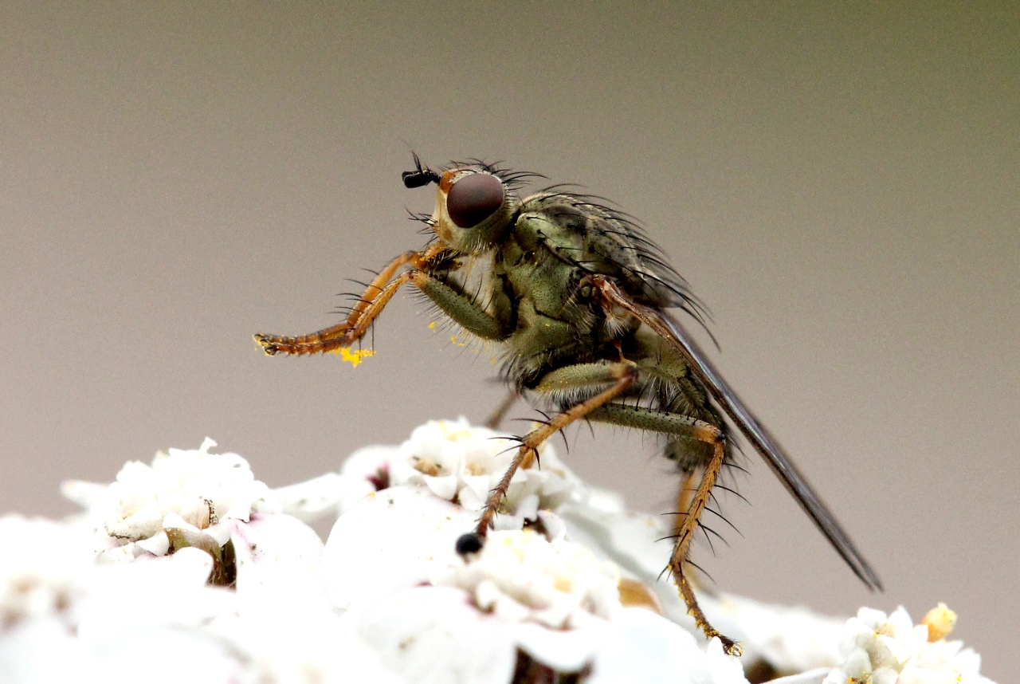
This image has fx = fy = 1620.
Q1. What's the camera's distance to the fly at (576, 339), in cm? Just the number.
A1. 2.7

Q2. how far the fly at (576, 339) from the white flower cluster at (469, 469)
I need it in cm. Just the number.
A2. 0.4

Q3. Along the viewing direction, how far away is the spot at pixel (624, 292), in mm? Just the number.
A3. 27

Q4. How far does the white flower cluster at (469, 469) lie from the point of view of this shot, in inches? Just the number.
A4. 0.9

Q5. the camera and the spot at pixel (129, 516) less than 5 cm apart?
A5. Yes.

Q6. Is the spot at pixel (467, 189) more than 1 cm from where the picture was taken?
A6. Yes.

